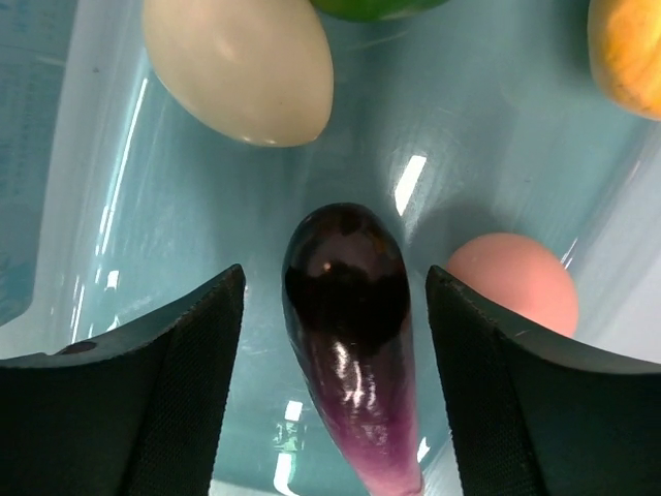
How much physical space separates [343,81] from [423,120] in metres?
0.035

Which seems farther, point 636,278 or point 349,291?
point 636,278

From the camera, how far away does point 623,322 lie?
0.645 ft

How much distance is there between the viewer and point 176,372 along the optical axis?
0.296 ft

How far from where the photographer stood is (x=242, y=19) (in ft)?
0.360

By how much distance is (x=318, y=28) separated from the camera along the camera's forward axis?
0.380ft

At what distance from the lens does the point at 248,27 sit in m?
0.111

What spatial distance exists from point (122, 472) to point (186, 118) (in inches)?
4.80

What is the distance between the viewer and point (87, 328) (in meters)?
0.176

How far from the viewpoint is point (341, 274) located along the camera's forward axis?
5.08 inches

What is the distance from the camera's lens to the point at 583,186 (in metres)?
0.172

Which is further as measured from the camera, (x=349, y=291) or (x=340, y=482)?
(x=340, y=482)

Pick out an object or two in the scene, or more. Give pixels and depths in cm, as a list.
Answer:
- purple eggplant [351,319]: 13.0 cm

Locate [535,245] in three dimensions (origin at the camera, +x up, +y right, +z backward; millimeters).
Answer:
(2, 75, -151)

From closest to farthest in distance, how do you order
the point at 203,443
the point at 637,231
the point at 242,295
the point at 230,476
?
the point at 203,443 < the point at 242,295 < the point at 637,231 < the point at 230,476

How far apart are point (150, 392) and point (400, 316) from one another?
0.084m

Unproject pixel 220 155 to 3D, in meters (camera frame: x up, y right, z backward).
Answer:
(0.037, -0.045, -0.158)

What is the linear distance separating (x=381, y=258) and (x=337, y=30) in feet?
0.278
